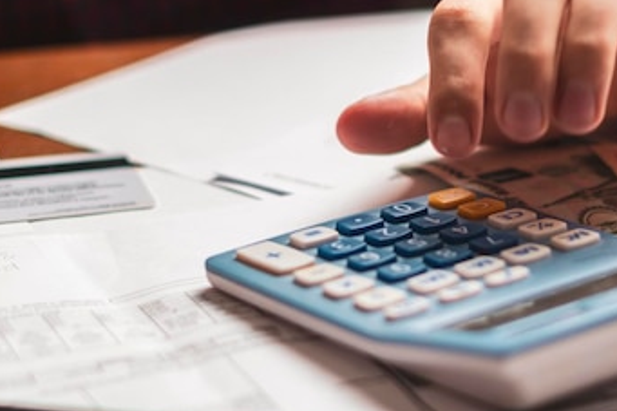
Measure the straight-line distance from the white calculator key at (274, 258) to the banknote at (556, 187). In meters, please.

Roughly 0.117 m.

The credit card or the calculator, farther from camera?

The credit card.

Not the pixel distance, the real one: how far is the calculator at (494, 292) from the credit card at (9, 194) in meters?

Roughly 0.192 m.

